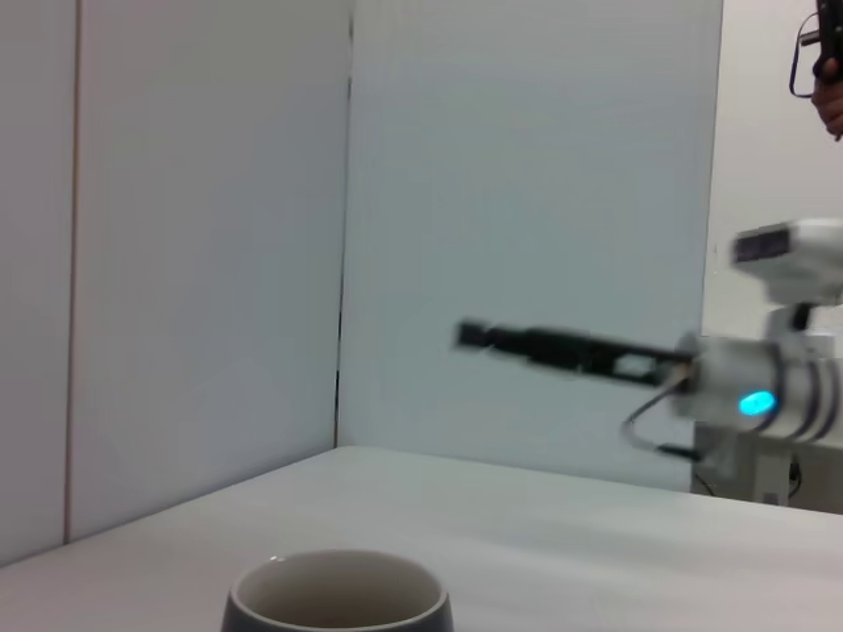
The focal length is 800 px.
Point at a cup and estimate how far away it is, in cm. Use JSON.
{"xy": [352, 591], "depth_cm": 32.6}
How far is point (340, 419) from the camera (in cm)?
96.6
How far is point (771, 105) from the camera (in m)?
1.974
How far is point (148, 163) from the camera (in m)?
0.632
